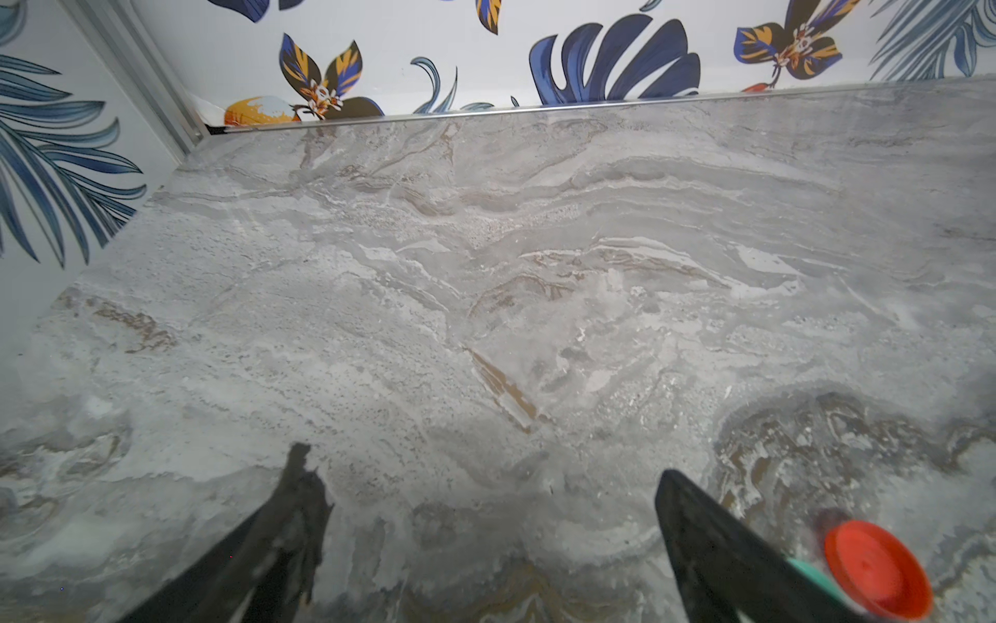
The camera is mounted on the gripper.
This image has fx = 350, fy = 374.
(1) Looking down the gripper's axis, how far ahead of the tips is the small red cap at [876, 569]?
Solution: roughly 0.7 cm
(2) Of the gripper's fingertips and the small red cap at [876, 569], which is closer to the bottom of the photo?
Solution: the small red cap at [876, 569]
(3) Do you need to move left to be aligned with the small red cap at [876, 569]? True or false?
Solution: false
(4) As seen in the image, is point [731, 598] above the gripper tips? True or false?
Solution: false
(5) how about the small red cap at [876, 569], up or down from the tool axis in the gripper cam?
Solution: down
